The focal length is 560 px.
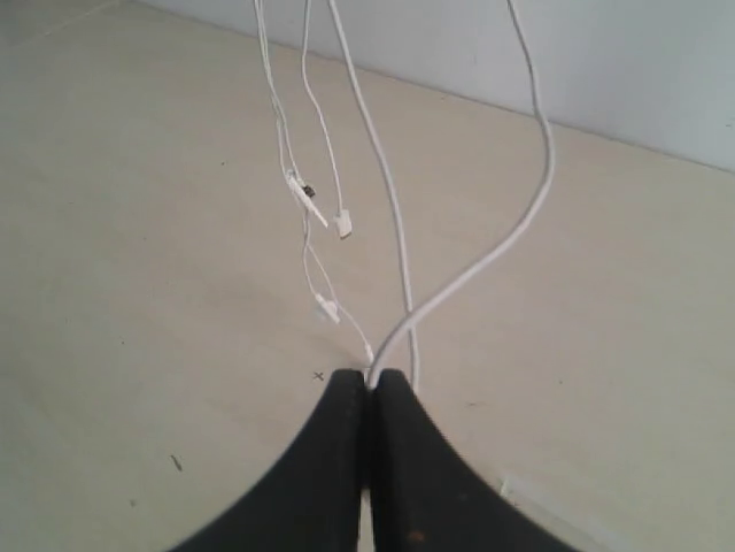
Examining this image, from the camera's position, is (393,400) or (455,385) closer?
(393,400)

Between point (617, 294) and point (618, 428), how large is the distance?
11.1cm

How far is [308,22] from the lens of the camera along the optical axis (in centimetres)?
69.4

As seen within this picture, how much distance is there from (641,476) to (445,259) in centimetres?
20.6

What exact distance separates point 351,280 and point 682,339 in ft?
0.800

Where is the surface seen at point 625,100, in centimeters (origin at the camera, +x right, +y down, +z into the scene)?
(24.2, -14.3, 53.4)

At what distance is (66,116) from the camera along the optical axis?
665 millimetres

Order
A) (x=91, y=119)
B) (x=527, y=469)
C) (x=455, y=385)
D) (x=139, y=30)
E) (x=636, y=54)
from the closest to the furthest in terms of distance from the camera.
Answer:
(x=527, y=469)
(x=455, y=385)
(x=636, y=54)
(x=91, y=119)
(x=139, y=30)

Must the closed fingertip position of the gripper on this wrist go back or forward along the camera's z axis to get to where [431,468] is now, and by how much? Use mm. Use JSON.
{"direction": "back", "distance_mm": 41}

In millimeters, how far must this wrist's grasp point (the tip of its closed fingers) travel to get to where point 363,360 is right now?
289

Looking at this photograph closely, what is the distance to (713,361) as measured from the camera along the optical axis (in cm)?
38.6

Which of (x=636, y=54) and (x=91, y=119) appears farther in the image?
(x=91, y=119)

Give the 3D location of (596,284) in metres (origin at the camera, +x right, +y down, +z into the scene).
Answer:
(0.178, 0.024, 0.440)

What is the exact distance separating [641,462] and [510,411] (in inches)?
3.13

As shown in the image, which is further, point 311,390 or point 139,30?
point 139,30

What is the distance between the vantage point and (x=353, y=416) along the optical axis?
0.094 metres

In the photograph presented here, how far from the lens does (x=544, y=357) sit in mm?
398

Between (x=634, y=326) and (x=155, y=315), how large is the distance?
0.361 metres

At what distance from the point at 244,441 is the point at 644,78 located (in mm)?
453

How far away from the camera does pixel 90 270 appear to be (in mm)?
487

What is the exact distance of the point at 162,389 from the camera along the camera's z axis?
1.317ft

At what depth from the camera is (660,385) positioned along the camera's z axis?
0.377 metres

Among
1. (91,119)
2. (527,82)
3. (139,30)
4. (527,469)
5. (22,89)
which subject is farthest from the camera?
(139,30)

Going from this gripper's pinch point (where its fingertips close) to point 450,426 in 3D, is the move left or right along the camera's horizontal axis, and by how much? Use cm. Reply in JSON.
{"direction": "right", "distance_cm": 5.5}

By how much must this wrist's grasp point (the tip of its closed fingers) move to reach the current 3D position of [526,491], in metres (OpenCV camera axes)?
(0.095, 0.108, 0.215)

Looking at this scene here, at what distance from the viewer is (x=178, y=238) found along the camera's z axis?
1.666 feet

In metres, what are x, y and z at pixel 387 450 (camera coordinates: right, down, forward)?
(0.003, 0.030, 0.086)
